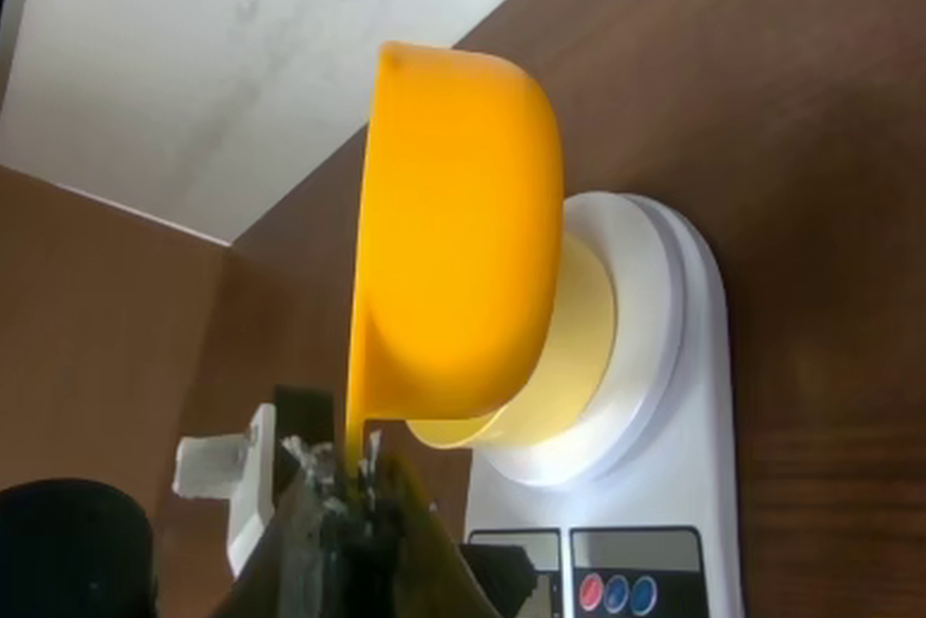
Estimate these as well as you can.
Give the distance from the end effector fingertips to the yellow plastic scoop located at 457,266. Measured from the fingertips, the yellow plastic scoop located at 457,266 is 3.0 cm away.
